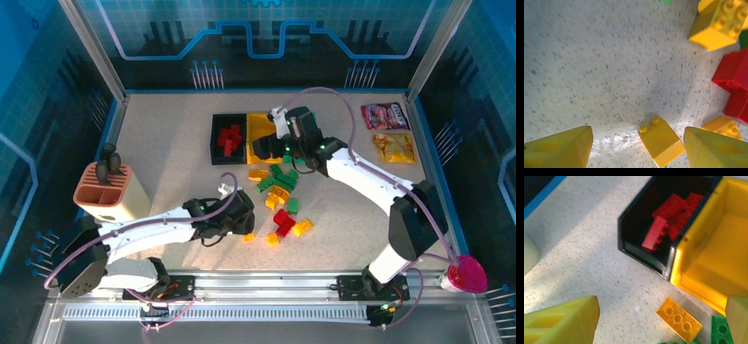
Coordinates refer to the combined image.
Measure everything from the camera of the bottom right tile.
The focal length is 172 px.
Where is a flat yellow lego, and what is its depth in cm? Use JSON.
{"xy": [678, 320], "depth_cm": 24.7}
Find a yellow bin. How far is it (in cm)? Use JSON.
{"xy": [737, 248], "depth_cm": 28.5}
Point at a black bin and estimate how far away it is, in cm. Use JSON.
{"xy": [636, 228], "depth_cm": 32.6}
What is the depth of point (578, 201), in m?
0.47
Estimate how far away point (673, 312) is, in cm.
25.1
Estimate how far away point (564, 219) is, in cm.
45.1
